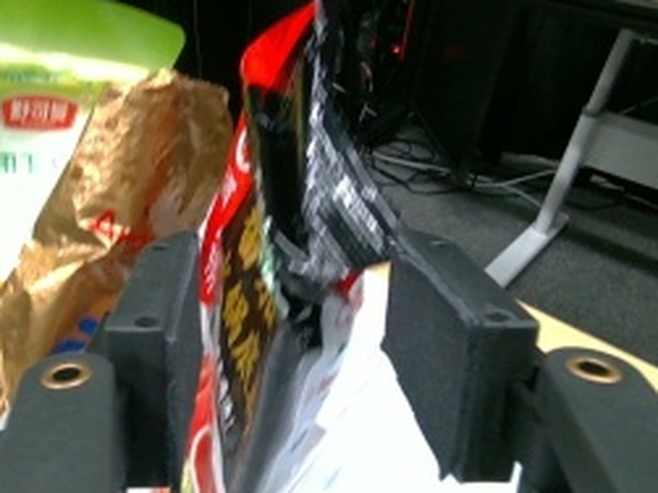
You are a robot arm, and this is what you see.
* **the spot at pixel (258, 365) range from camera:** 0.112 metres.
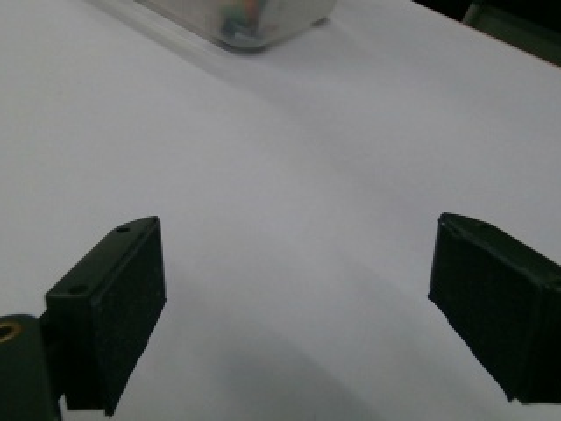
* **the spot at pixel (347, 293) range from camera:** 0.150 metres.
